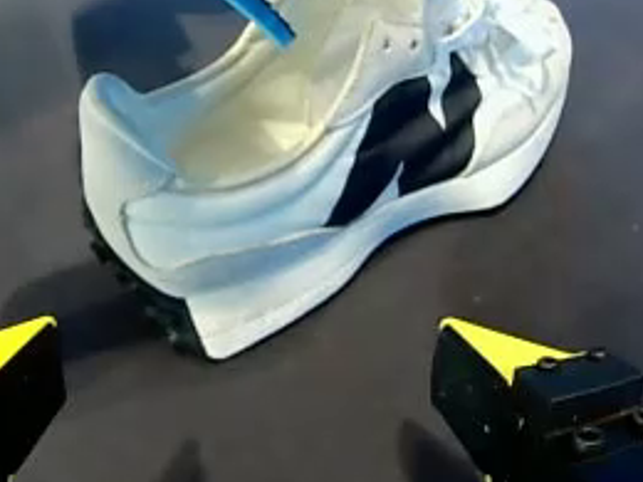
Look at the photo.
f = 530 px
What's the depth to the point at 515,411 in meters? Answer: 0.088
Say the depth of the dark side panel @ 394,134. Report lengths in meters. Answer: 0.206
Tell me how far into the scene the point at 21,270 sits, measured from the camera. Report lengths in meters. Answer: 0.271
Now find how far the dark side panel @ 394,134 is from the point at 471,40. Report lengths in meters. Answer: 0.065
